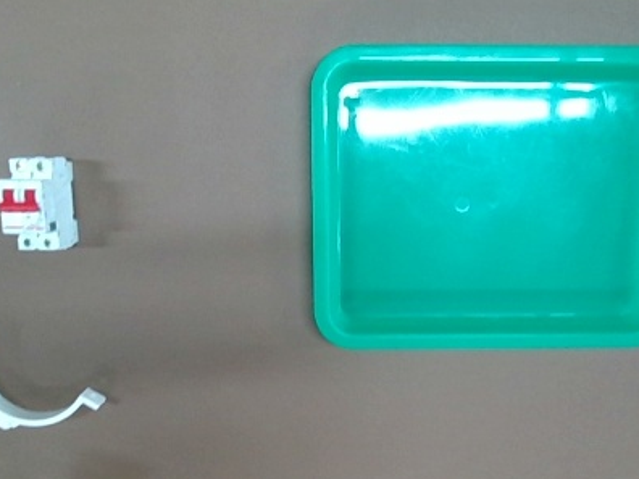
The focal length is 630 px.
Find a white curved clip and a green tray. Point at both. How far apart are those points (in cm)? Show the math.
White curved clip: pixel (8, 416), depth ≈ 60.3 cm
Green tray: pixel (499, 187), depth ≈ 57.1 cm
Difference across the image ≈ 51.5 cm
Depth difference = 60.3 - 57.1 = 3.2 cm
Distance = √(difference across the image² + depth difference²) = √(51.5² + 3.2²) = 51.6 cm
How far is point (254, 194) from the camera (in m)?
0.571
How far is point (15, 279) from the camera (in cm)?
58.8
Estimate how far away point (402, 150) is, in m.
0.562
